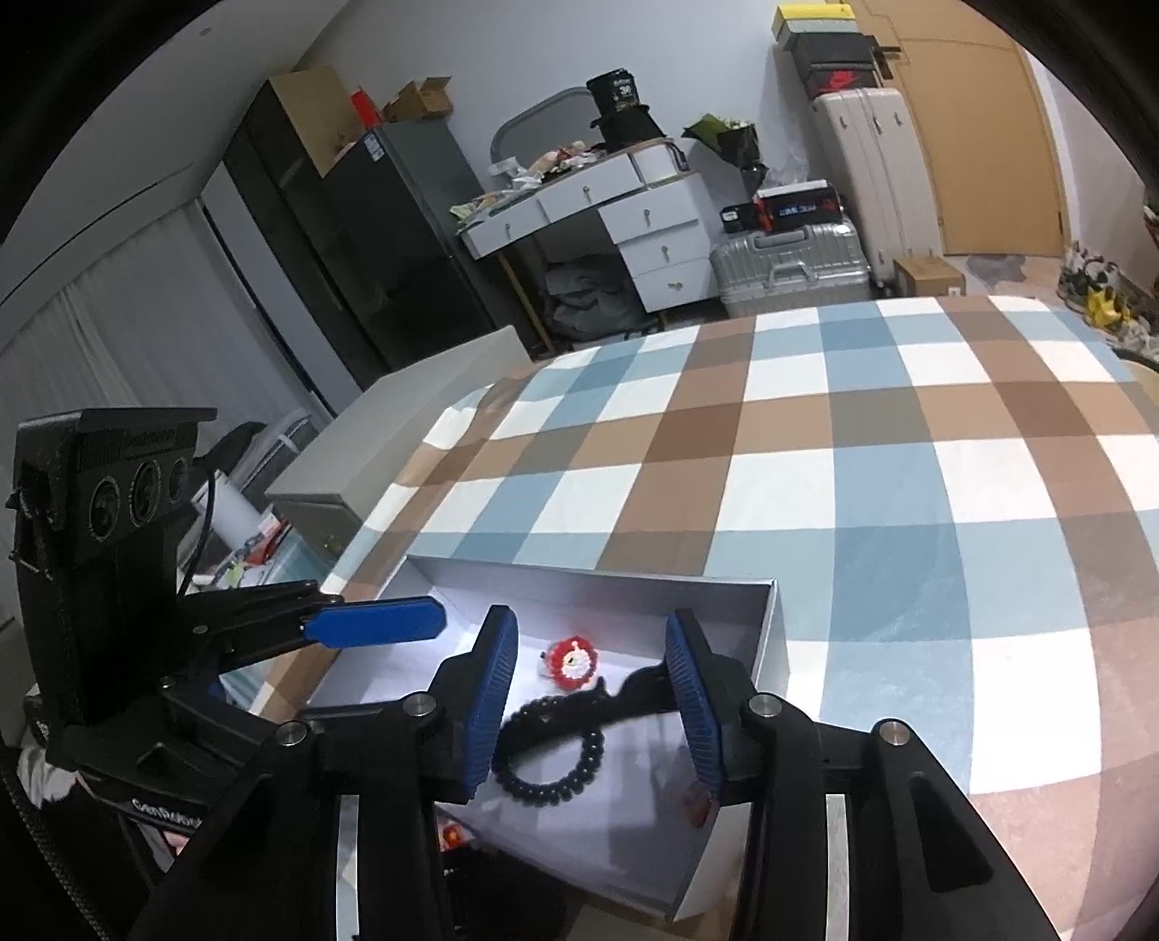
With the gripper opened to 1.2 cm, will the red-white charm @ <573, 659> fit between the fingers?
No.

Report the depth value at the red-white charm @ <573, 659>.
Approximately 7.4 in.

